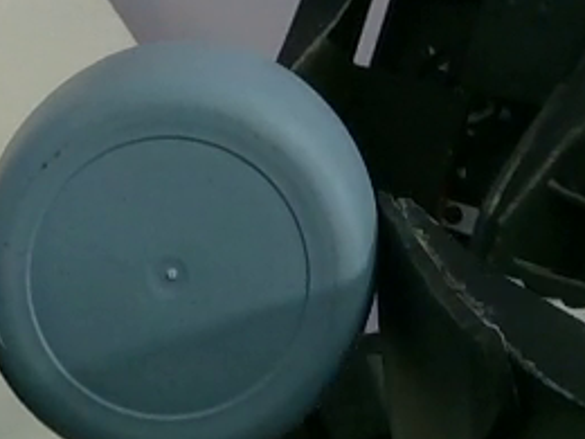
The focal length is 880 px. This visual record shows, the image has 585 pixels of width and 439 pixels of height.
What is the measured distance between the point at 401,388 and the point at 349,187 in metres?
0.030

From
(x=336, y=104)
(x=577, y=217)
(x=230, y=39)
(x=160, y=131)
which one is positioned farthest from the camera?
(x=230, y=39)

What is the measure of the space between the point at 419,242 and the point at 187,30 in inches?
30.51

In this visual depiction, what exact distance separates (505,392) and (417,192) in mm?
184

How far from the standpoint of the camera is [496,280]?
122mm

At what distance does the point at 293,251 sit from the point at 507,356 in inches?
1.30

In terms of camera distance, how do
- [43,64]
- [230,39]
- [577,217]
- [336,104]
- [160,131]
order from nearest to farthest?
[160,131] < [577,217] < [336,104] < [43,64] < [230,39]

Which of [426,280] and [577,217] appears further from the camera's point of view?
[577,217]

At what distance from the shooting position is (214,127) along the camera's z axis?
0.115 meters

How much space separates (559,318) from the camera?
0.109m

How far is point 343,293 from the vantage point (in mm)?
122

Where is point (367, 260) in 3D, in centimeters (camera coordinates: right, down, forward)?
(1.0, 0.5, 12.4)

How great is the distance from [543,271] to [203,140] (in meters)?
0.147

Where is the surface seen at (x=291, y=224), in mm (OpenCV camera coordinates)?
(0, 0, 118)

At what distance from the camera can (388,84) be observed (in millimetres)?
282

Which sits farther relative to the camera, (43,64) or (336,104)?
(43,64)

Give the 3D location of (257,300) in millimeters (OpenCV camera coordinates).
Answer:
(-5, 11, 119)

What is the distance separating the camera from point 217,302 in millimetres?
119

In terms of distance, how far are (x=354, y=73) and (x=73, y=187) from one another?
0.183m

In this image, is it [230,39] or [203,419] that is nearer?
[203,419]

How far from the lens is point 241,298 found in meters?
0.119

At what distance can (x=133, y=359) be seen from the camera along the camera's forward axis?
0.119 metres

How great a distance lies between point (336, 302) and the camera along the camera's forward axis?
0.399 feet
